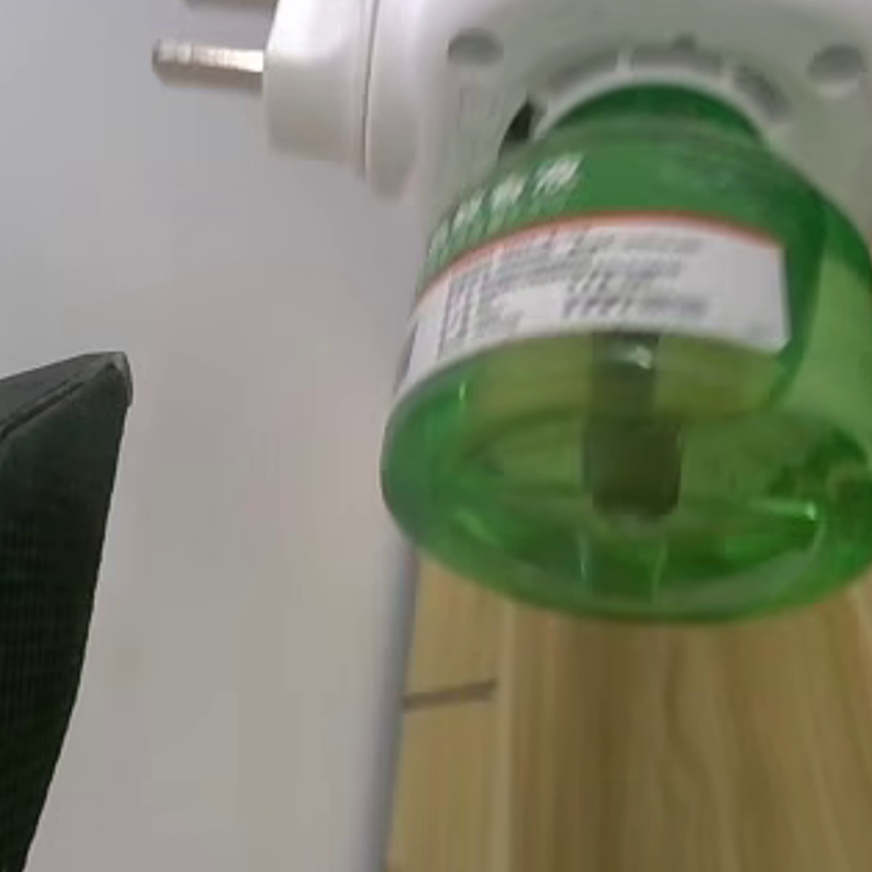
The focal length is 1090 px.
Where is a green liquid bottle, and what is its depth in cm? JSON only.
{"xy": [640, 430], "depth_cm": 8.3}
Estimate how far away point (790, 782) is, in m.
0.359
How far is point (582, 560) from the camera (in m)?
0.095
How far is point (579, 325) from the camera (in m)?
0.080
